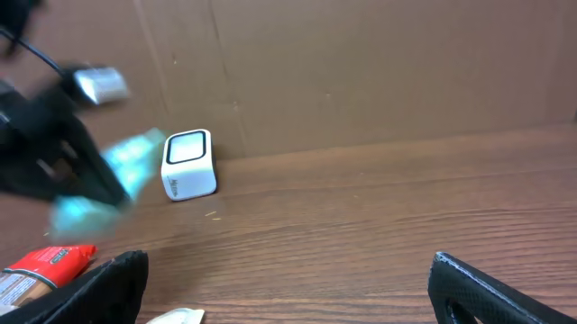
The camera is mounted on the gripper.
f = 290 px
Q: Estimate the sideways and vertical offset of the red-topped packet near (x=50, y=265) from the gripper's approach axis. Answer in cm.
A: Left 29.2 centimetres / down 19.6 centimetres
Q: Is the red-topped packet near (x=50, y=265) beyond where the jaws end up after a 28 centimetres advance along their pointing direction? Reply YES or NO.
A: NO
